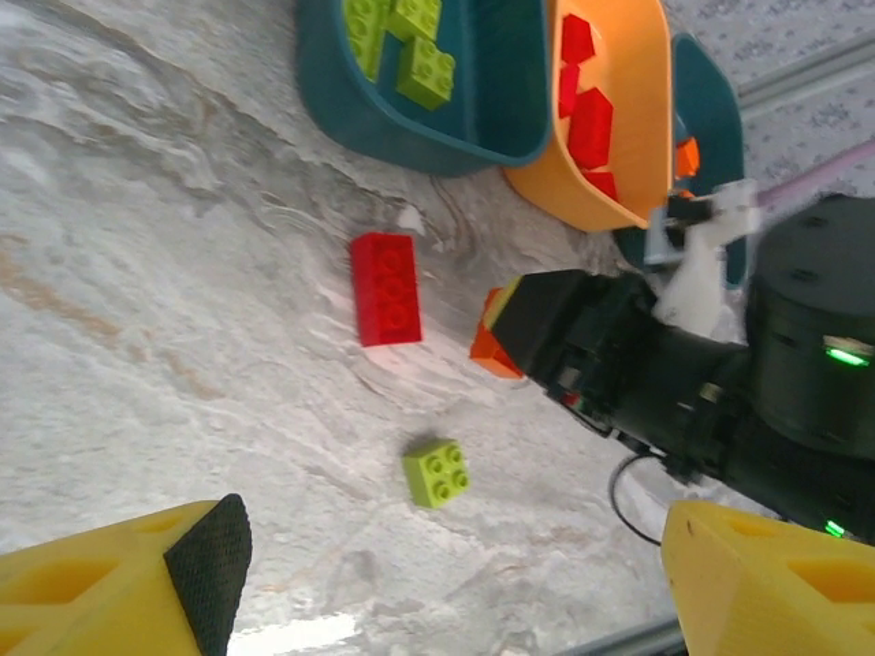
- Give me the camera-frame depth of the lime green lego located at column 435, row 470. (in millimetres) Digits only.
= 317
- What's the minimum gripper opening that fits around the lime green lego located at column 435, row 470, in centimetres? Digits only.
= 3.5
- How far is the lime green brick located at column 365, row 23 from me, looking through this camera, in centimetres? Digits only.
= 32.3
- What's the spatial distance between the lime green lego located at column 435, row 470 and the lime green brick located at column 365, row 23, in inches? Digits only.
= 10.7
